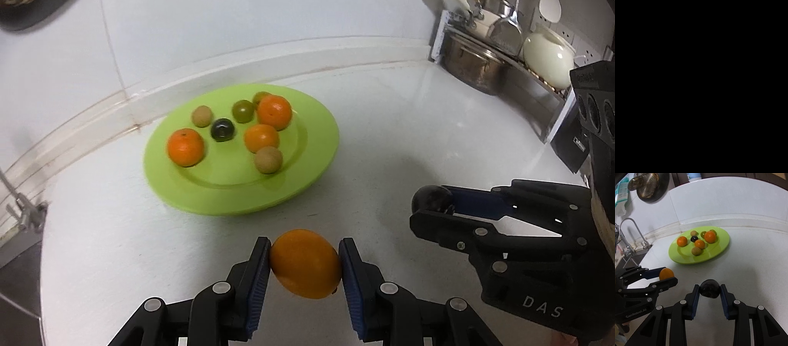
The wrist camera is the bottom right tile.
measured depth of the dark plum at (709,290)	0.10 m
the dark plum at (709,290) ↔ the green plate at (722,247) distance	0.15 m
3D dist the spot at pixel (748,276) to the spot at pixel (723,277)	0.06 m
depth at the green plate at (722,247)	0.22 m
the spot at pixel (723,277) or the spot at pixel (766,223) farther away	the spot at pixel (766,223)
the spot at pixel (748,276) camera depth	0.16 m
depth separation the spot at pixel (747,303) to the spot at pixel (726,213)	0.19 m
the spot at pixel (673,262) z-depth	0.25 m
